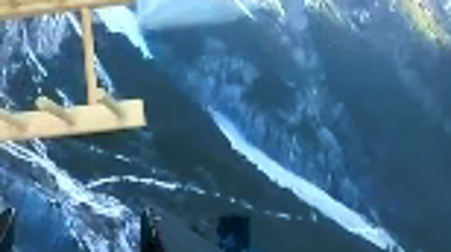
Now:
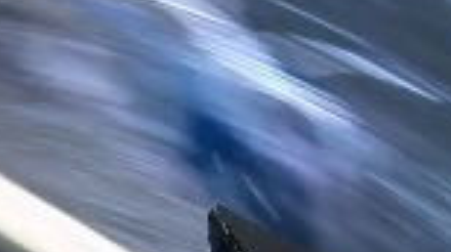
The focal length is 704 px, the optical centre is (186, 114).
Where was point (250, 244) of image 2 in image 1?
on the gripper
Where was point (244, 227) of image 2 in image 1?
on the gripper
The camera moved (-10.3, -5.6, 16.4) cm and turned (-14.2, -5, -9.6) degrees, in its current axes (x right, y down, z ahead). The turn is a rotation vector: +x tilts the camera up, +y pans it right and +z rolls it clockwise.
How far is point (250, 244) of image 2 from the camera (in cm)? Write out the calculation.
Same point in image 1: it moves with the camera, so can't triangulate
Depth by eye ≈ 14.1 cm
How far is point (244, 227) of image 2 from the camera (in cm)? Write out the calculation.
Same point in image 1: it moves with the camera, so can't triangulate
Depth by eye ≈ 15.1 cm
